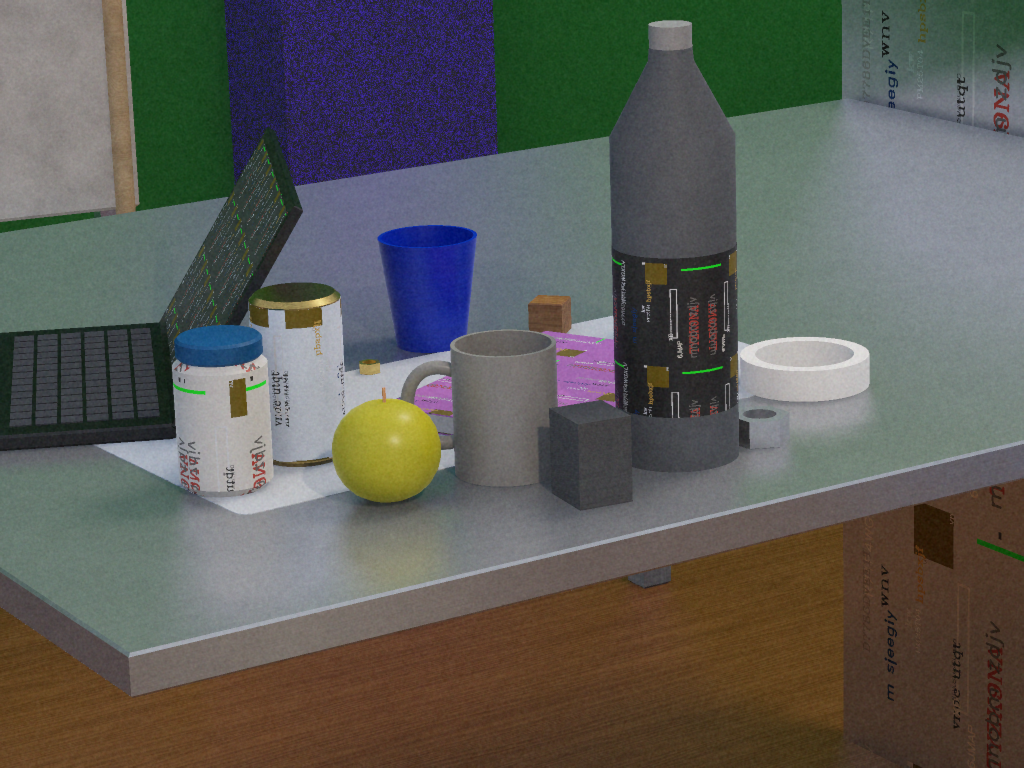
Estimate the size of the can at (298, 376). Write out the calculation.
Real span ≈ 13.1 cm
Opposite edges: (293, 283), (304, 466)
Span in pixels = √((304 − 293)² + (466 − 283)²) = 183 px
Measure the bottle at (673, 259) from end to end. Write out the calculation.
Real span ≈ 31.6 cm
Opposite edges: (670, 20), (676, 471)
Span in pixels = √((676 − 670)² + (471 − 20)²) = 451 px
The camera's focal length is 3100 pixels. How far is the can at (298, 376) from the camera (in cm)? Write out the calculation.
Distance from the camera = focal length × real span / span in pixels = 3100 × 13.1 / 183 = 221.9 cm
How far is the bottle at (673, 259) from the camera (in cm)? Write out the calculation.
Distance from the camera = focal length × real span / span in pixels = 3100 × 31.6 / 451 = 217.2 cm
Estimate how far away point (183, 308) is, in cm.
250.1
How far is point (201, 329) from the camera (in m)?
2.174
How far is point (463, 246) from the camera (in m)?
2.488
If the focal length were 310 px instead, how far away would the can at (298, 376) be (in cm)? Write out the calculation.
Distance from the camera = focal length × real span / span in pixels = 310 × 13.1 / 183 = 22.2 cm
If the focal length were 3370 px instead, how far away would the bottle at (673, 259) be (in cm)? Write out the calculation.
Distance from the camera = focal length × real span / span in pixels = 3370 × 31.6 / 451 = 236.1 cm
